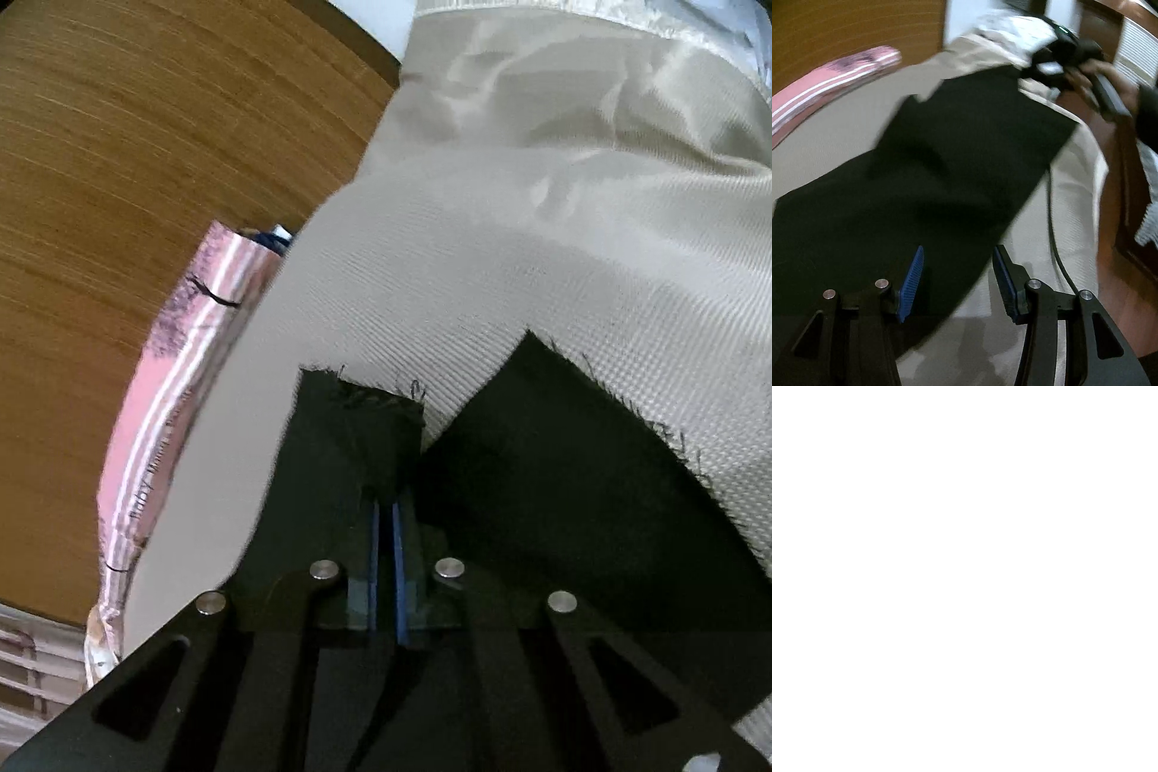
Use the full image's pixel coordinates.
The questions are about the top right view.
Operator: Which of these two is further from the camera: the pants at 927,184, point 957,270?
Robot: pants at 927,184
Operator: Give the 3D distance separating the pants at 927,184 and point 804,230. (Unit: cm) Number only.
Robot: 16.3
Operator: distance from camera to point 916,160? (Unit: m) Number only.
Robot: 0.225
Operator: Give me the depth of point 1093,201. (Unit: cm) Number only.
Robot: 22.9
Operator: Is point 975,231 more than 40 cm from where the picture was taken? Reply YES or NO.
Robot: NO.
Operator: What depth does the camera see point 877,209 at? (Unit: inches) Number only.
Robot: 7.2
